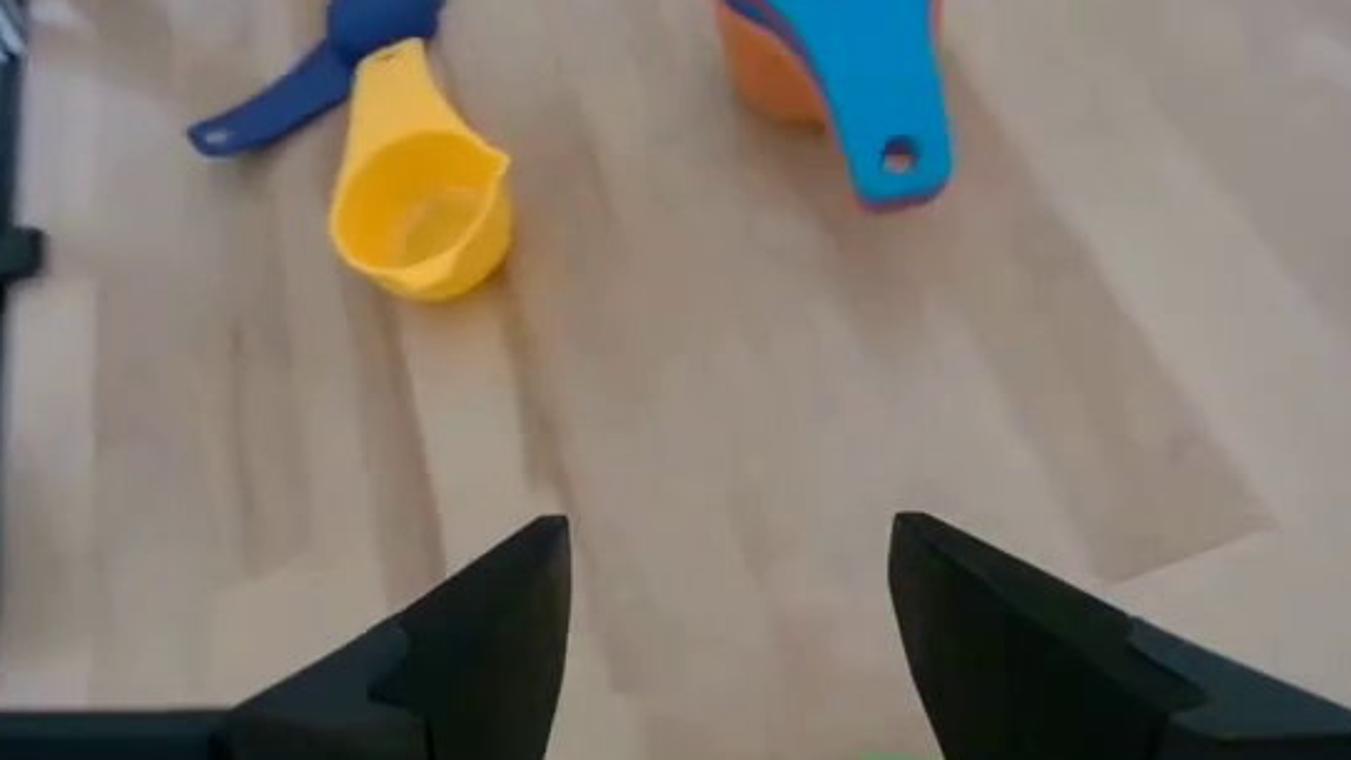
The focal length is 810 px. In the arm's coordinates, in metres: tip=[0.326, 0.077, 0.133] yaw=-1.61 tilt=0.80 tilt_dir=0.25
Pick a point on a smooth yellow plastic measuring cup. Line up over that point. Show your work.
Smooth yellow plastic measuring cup: pixel (422, 208)
Spot straight below the gripper: (820, 652)
Error right in the image ≈ -0.140 m
Error up in the image ≈ 0.173 m
Image right, in the arm's axes = (cos(yaw), sin(yaw)) = (cos(-1.61), sin(-1.61)) = (-0.039, -0.999)
Image up, in the arm's axes = (-sin(yaw), cos(yaw)) = (0.999, -0.039)
Move = error right × image right + error up × image up = -0.140 × (-0.039, -0.999) + 0.173 × (0.999, -0.039) = (0.178, 0.133) m
Goal = tip + move = (0.326, 0.077) + (0.178, 0.133) = (0.504, 0.210) m
Distance to move = √(0.178² + 0.133²) = 0.222 m
Lined up to begin with (within 0.02 m)? 0.222 ≥ 0.02, so no
